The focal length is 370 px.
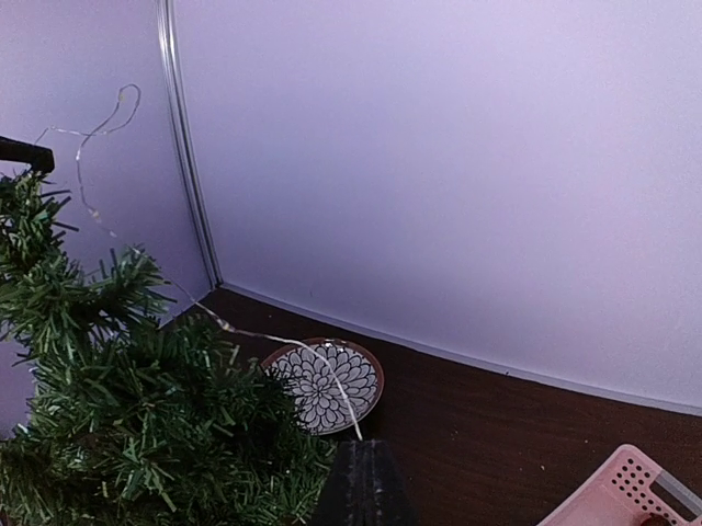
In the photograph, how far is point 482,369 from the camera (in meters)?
0.59

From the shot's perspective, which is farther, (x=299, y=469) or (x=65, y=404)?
(x=299, y=469)

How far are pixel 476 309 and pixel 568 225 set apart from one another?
0.686 feet

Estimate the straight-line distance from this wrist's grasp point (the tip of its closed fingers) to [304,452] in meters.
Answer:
0.15

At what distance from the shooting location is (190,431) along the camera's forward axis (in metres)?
0.15

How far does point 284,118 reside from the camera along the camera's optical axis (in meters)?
0.62

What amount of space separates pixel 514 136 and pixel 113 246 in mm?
760

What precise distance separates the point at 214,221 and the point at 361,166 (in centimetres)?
43.6

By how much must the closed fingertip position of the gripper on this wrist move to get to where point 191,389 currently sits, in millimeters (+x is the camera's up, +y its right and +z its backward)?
(-6, -78, -62)

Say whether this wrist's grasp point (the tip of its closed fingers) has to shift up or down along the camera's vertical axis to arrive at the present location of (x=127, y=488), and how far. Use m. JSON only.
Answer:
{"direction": "down", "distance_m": 0.036}

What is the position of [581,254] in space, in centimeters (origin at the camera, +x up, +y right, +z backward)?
(0.8, 32.1, -46.3)

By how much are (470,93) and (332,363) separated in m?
0.47

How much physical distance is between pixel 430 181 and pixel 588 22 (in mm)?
323

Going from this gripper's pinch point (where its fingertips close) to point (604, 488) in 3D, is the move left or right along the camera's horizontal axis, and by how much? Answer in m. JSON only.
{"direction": "right", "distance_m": 0.318}

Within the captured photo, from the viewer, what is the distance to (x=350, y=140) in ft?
1.89

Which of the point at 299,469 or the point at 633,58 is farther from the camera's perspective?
the point at 633,58

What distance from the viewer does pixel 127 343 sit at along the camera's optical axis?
0.451ft

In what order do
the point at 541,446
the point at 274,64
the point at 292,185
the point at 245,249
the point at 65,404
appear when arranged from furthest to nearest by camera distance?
1. the point at 245,249
2. the point at 292,185
3. the point at 274,64
4. the point at 541,446
5. the point at 65,404

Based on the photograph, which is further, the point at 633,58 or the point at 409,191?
the point at 409,191

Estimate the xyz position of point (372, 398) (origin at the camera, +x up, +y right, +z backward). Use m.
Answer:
(-0.204, 0.024, -0.523)

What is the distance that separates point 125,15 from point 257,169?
0.45 metres

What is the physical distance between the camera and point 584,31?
1.105 ft

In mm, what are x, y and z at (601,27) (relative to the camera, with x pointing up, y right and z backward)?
(284, 300, -323)

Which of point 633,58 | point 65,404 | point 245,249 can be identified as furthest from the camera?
point 245,249

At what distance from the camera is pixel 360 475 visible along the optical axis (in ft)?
0.24

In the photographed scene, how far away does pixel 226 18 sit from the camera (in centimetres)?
57.9

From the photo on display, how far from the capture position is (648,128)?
1.133ft
